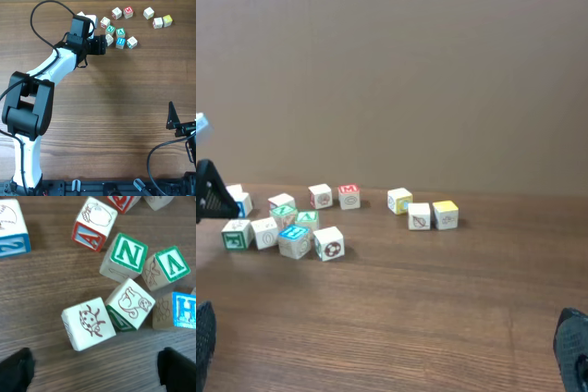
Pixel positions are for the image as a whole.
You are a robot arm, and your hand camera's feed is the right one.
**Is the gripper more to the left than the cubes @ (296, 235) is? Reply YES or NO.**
NO

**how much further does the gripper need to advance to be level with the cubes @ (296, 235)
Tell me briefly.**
About 12.3 inches along the axis.

